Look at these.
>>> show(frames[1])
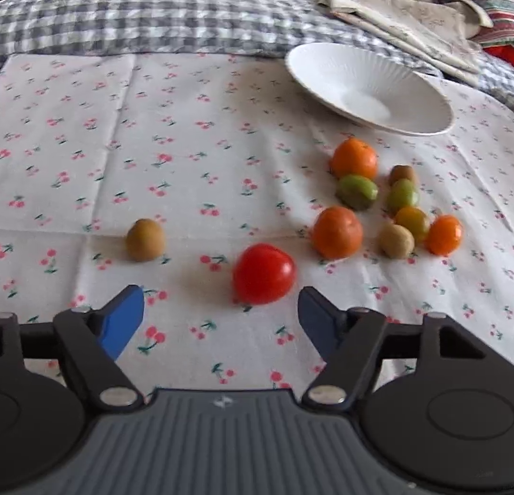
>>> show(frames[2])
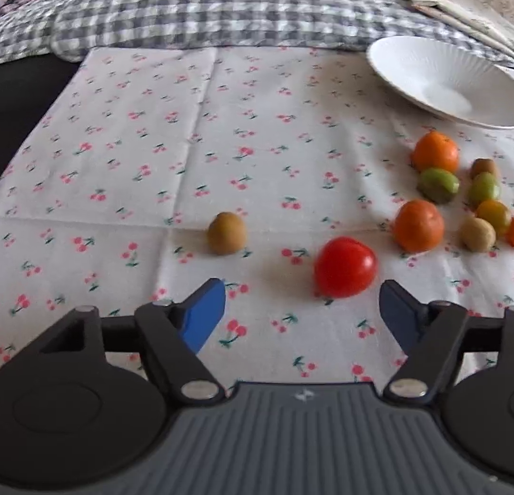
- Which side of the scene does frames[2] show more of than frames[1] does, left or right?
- Left
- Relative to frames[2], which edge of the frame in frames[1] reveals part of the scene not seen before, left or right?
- Right
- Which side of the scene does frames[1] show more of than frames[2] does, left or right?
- Right
